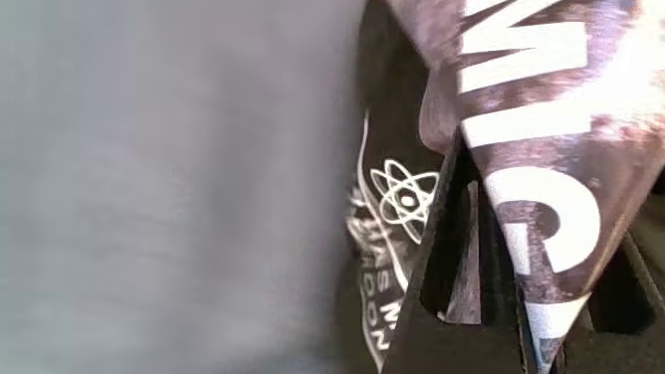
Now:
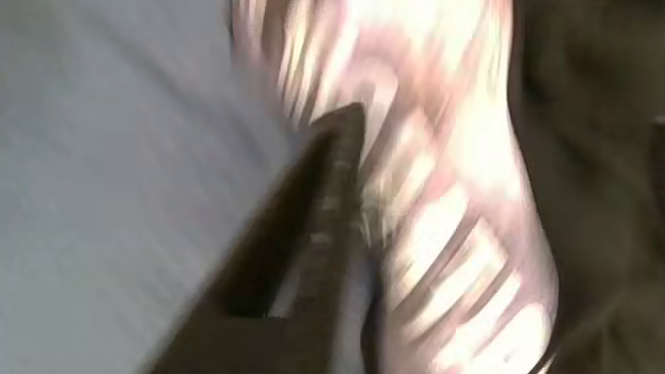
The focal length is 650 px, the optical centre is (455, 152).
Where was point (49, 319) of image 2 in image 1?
out of view
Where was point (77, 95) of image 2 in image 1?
out of view
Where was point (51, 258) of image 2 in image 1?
out of view
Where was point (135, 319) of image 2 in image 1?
out of view
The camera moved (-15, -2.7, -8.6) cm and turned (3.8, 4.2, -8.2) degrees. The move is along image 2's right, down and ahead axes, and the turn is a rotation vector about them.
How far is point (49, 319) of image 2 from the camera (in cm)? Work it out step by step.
Match in image 1: out of view, so can't triangulate
Depth: about 22.0 cm
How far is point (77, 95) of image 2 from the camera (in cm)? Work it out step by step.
Match in image 1: out of view, so can't triangulate
Depth: about 21.9 cm
